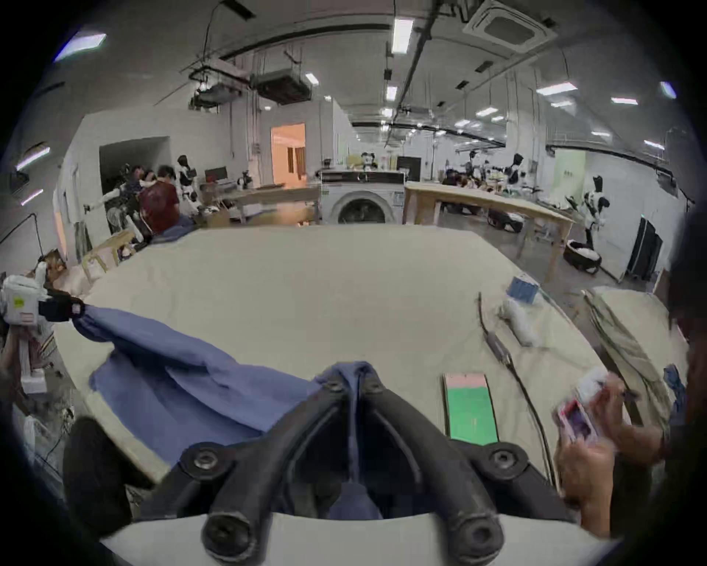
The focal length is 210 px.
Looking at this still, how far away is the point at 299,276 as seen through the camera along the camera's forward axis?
59.4cm

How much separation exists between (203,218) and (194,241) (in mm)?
1935

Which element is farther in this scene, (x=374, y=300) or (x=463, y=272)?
(x=463, y=272)

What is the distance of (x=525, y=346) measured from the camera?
0.337 metres

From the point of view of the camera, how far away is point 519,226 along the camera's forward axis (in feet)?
10.565

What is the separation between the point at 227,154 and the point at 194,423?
6.940m

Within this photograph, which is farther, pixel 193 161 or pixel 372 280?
pixel 193 161

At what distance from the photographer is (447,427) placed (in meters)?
0.227

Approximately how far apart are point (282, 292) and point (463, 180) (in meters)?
4.943

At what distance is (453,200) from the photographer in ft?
4.369

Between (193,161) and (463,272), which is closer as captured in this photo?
(463,272)

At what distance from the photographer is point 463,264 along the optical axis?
0.674m

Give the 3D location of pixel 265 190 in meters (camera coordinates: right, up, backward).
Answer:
(-0.712, 0.751, -1.499)

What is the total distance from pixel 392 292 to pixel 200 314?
1.594 feet

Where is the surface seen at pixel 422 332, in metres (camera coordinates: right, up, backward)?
(0.137, -0.097, -0.394)

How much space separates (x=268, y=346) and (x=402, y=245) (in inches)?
25.07

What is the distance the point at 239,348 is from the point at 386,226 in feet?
2.999

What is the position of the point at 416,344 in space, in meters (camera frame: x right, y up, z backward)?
(0.117, -0.113, -0.368)

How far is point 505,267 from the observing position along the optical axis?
0.664m

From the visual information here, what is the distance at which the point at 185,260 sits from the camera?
71.2cm

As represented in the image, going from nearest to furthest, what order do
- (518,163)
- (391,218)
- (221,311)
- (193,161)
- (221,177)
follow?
1. (221,311)
2. (391,218)
3. (518,163)
4. (193,161)
5. (221,177)

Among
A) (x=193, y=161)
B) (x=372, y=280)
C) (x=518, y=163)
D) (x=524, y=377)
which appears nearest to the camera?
(x=524, y=377)

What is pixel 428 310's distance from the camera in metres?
0.456
